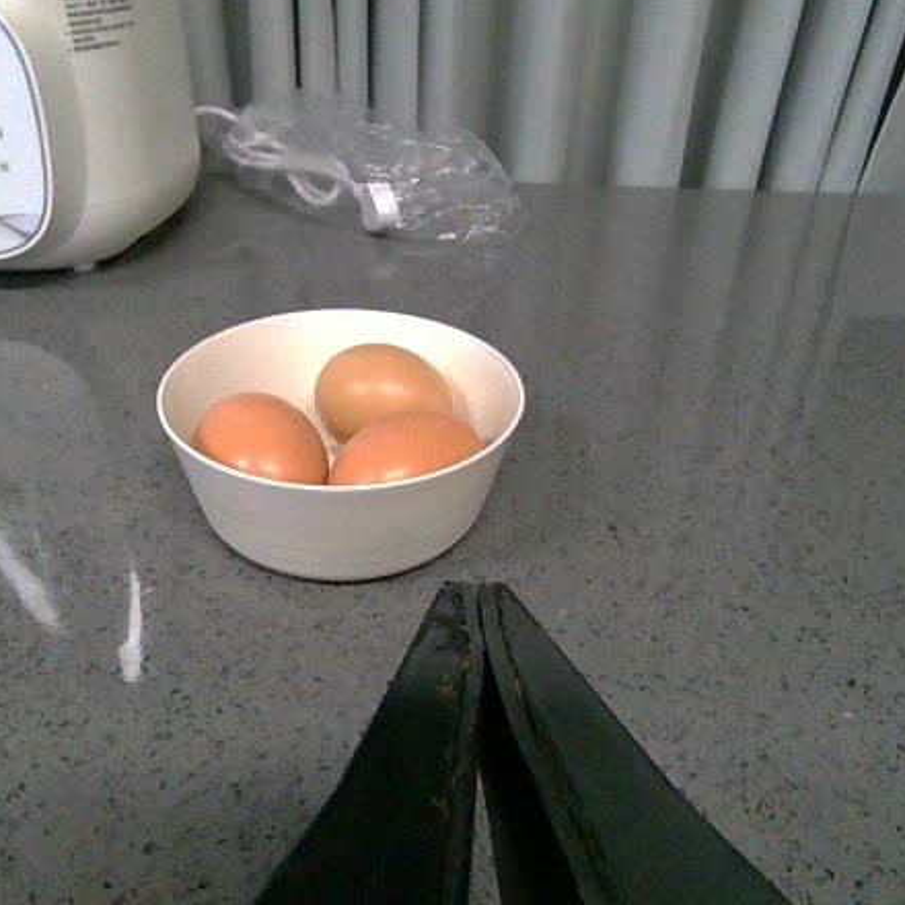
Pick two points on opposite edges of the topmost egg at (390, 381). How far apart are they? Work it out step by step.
Real size: about 4.5 cm
Edges: (316, 403), (435, 369)
Size in the image = sqrt((435 - 316)^2 + (403 - 369)^2) = 124 px
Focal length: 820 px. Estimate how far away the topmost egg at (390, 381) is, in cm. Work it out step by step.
Depth = focal length * real size / size in the image = 820 * 4.5 / 124 = 29.8 cm
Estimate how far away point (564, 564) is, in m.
0.265
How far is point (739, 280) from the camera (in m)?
0.493
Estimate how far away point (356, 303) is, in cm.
45.3
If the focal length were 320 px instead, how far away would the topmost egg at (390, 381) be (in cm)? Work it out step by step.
Depth = focal length * real size / size in the image = 320 * 4.5 / 124 = 11.6 cm
